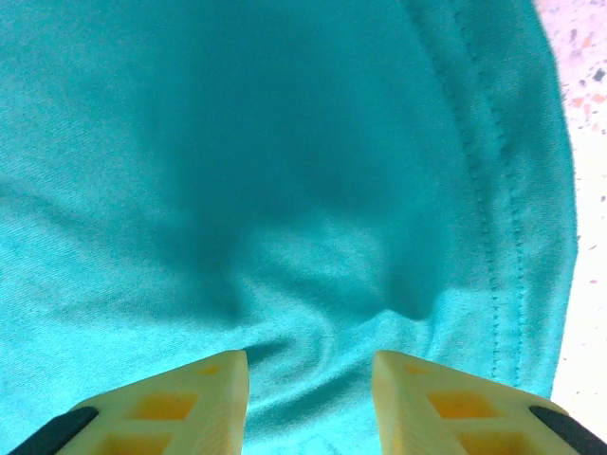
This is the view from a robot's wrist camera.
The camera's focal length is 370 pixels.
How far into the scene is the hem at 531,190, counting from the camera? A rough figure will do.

94 mm from the camera.

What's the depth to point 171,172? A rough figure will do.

87 mm, roughly.

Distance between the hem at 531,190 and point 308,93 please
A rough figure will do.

They're about 62 mm apart.

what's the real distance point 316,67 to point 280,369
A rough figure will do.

Roughly 83 mm.

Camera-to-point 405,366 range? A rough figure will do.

79 mm.

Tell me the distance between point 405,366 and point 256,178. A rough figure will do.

54 mm

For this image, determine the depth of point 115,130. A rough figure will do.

It's roughly 82 mm from the lens.

